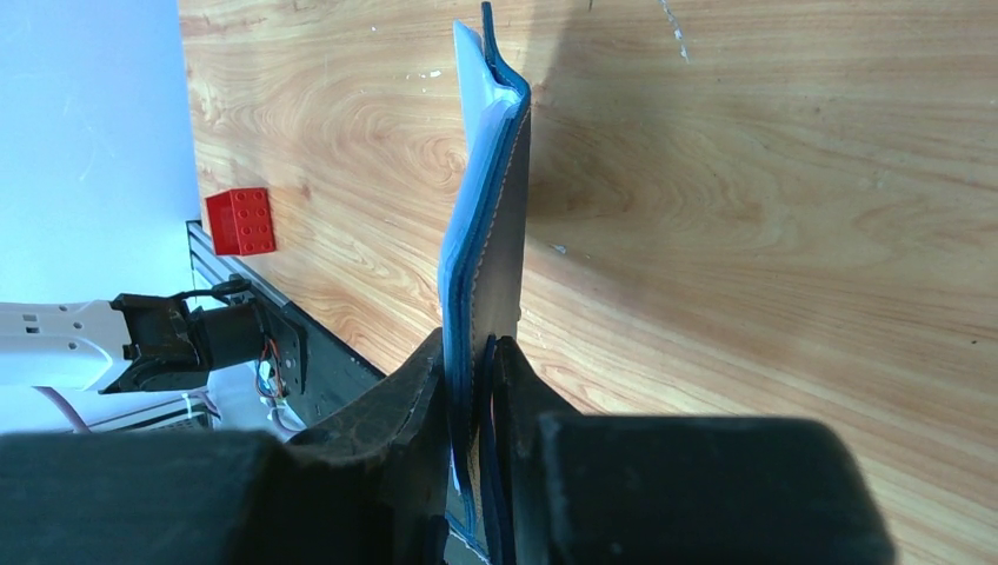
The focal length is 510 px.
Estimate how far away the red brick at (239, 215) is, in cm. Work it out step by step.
Physical size ≈ 6.4 cm
Opposite edges: (235, 188), (245, 255)
Size in pixels = √((245 - 235)² + (255 - 188)²) = 68 px
Depth = focal length × physical size / size in pixels = 510 × 6.4 / 68 = 48.0 cm
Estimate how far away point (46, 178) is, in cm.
61.4
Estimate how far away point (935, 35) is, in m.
0.13
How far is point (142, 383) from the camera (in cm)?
44.1
